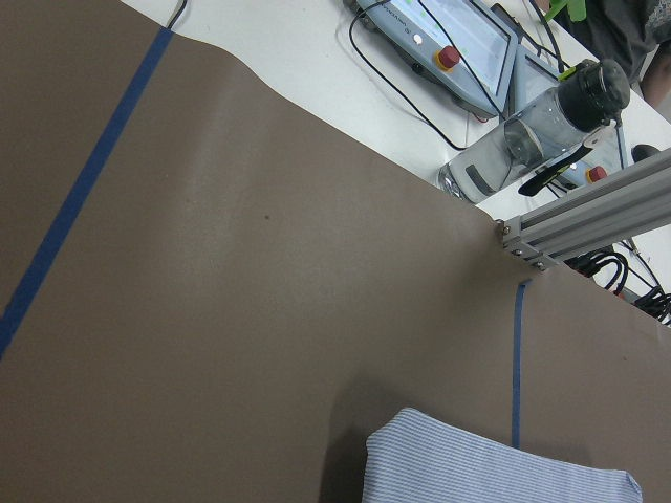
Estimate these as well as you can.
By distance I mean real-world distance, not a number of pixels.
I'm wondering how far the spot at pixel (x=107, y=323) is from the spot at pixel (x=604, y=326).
53.0 centimeters
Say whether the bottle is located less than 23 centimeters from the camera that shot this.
no
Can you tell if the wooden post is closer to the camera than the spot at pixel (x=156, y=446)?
I can't answer that: there isn't a wooden post in the photo.
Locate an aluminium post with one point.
(x=587, y=215)
